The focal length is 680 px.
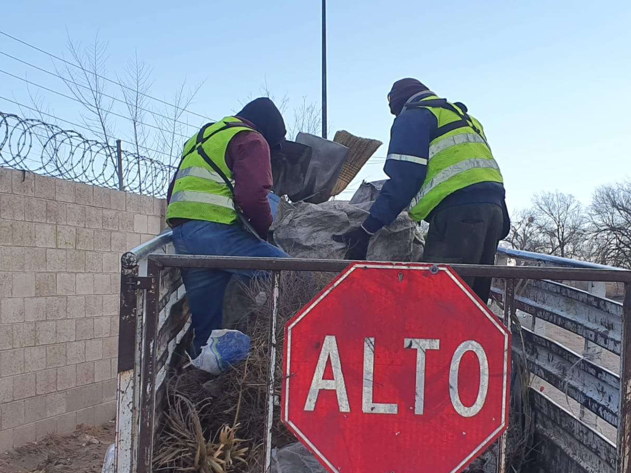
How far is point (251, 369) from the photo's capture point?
334 cm

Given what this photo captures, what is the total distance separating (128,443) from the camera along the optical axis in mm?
1994

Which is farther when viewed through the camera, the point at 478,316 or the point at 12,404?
the point at 12,404

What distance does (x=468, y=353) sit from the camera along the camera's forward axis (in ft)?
6.78

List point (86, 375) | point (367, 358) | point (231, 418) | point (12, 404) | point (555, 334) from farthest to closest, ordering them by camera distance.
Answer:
point (555, 334) > point (86, 375) > point (12, 404) > point (231, 418) > point (367, 358)

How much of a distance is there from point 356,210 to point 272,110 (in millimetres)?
1398

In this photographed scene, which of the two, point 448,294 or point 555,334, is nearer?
point 448,294

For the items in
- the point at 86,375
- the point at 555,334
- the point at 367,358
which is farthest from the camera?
the point at 555,334

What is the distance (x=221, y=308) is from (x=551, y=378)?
1.71 meters

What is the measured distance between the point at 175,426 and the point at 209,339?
45cm

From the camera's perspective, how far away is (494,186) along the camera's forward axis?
393cm

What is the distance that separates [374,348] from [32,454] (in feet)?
17.4

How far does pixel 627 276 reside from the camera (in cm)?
210

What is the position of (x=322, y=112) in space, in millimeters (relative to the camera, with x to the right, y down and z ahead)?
(149, -2615, 14336)

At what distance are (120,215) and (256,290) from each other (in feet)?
14.6

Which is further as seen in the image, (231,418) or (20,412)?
(20,412)

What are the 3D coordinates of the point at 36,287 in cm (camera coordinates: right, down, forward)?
(-269, 50, 650)

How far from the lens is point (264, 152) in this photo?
3.87 metres

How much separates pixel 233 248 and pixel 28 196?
3451 millimetres

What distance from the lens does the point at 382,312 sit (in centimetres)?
207

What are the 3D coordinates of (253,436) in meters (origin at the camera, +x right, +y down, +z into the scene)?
(-0.29, 0.93, 3.13)

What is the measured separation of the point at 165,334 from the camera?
269 cm

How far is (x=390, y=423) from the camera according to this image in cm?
204
